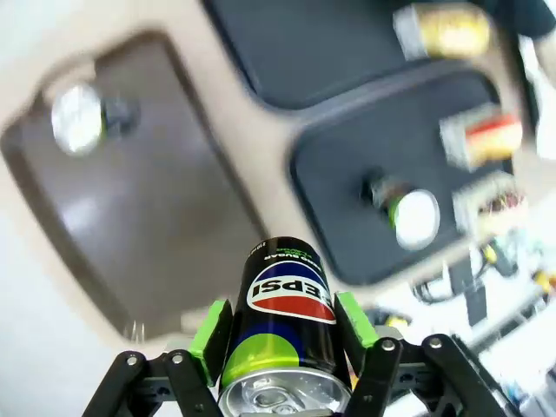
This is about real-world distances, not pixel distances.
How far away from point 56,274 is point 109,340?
0.14 m

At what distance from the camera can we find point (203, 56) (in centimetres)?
31.5

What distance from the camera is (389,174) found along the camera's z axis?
1.307 ft

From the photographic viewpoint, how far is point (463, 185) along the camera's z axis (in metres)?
0.42

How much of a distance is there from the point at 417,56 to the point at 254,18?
0.682 feet

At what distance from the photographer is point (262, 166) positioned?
37.5 cm

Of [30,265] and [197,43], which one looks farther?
[30,265]

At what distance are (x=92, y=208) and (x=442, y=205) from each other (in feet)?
1.63

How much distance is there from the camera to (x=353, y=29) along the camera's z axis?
319mm

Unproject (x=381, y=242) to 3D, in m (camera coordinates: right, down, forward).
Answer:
(0.142, 0.027, 0.439)

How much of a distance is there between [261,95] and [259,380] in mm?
315

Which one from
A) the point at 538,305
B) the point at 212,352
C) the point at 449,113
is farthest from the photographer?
the point at 538,305

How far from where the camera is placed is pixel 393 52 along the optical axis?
0.33 meters

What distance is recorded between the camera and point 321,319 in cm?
12.1

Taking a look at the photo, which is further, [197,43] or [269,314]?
[197,43]

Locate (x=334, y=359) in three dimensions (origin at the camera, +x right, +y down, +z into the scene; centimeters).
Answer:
(1.8, 4.8, 10.5)

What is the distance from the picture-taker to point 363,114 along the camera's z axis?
0.36 metres
